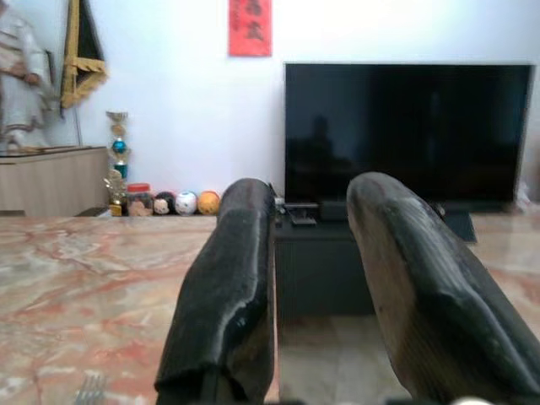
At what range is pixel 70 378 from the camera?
334 mm

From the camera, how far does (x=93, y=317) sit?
0.45 meters

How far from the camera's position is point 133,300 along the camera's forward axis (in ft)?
1.60

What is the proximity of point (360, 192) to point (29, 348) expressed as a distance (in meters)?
0.44

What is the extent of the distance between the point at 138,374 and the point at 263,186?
330 millimetres

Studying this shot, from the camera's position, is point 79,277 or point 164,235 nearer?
point 79,277

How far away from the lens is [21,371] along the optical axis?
34.4 cm

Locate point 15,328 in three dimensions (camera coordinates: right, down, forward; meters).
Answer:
(-0.312, 0.157, 0.419)

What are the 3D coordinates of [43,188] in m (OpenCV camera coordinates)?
(-0.779, -0.044, 1.170)

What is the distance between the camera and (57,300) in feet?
1.59

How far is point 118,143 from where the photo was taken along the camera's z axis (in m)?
1.61

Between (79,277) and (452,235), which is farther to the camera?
(79,277)

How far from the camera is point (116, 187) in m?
1.60

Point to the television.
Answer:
(405,136)

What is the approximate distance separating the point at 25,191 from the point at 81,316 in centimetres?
85.0

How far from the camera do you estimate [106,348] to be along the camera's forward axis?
380mm

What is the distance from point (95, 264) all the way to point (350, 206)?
63.0cm

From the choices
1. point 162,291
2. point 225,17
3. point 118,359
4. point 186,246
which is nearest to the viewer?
point 118,359
